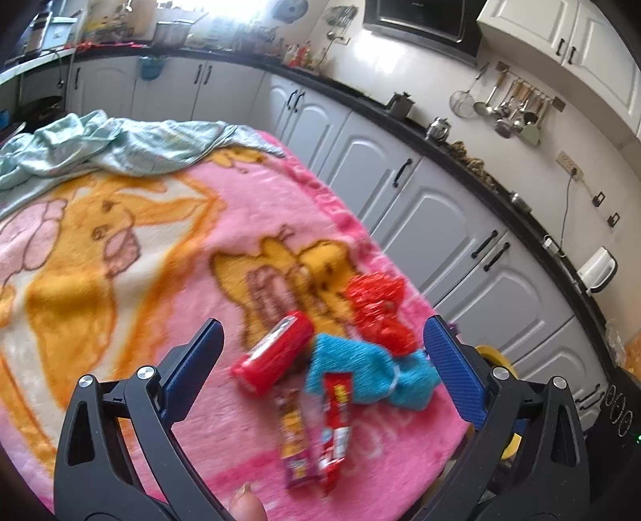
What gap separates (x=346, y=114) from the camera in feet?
3.213

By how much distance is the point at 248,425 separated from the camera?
160 millimetres

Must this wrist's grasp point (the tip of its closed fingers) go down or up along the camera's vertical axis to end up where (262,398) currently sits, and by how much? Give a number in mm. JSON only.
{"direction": "down", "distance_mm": 90}

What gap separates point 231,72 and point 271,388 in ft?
5.550

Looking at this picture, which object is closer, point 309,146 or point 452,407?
point 452,407

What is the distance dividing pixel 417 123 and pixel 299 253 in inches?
53.78

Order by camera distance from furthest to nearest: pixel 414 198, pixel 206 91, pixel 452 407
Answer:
pixel 206 91
pixel 414 198
pixel 452 407

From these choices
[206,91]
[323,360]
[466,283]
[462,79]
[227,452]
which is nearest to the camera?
[227,452]

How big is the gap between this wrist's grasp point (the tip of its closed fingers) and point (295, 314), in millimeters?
111

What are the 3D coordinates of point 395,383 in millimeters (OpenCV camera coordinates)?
(75, 130, 216)

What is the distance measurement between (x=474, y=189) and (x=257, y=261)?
72.5 centimetres

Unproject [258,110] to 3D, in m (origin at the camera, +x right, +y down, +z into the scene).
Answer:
(-0.426, -0.984, 1.437)

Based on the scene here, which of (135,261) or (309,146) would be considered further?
(309,146)

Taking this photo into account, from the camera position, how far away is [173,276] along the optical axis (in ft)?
0.733

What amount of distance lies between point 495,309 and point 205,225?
2.921 feet

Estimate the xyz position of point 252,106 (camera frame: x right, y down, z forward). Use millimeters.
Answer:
(-475, -1038, 1461)

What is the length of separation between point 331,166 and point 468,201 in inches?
25.45

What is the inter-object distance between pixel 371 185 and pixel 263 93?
105.5cm

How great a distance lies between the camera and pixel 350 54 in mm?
1439

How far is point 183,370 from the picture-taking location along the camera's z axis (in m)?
0.071

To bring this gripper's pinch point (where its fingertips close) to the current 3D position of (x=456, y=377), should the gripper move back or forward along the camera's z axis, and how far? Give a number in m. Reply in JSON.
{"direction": "back", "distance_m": 0.057}

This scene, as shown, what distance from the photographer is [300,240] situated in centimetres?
36.2

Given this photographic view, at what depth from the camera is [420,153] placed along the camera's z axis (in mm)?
794

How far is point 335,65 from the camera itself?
1.561 m

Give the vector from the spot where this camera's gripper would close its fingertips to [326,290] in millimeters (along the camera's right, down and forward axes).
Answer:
(8, 11, 185)

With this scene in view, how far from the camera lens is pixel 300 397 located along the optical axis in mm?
198

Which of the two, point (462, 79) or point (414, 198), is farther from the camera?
point (462, 79)
